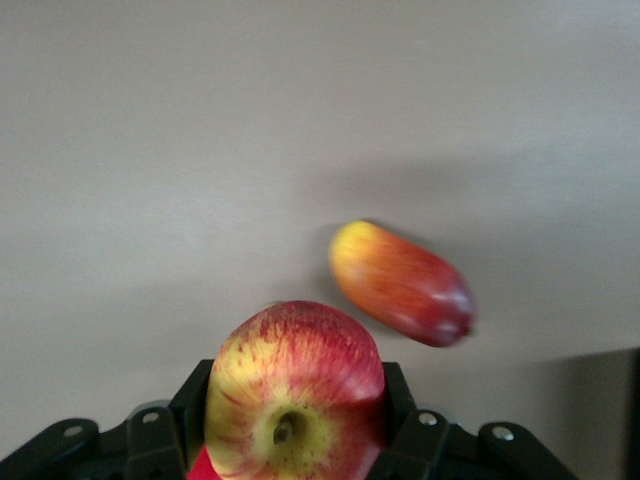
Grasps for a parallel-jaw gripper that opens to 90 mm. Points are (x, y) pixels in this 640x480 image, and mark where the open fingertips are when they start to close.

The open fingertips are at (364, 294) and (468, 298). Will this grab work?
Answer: No

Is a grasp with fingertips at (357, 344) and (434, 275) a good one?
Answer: No

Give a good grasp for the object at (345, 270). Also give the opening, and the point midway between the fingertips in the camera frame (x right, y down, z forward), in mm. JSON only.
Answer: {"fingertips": [[375, 332], [427, 234]], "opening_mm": 85, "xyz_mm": [59, 30, 295]}

